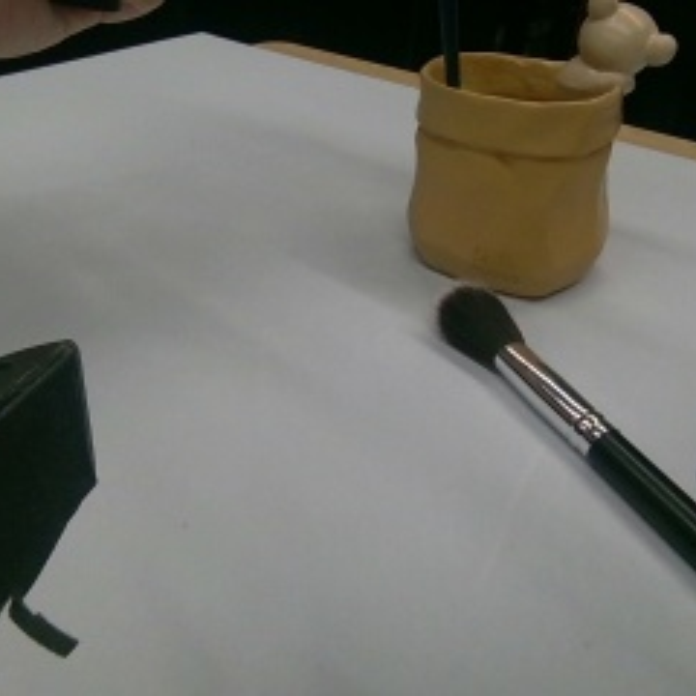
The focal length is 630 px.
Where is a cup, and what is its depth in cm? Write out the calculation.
Location: (508, 210)
Endpoints: (420, 165), (604, 185)
Apparent size = √((604 − 420)² + (185 − 165)²) = 185 px
True size ≈ 7.1 cm
Distance from the camera = focal length × true size / apparent size = 630 × 7.1 / 185 = 24.2 cm
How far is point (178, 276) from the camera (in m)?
0.272
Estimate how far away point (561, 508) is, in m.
0.176
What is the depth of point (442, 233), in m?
0.258
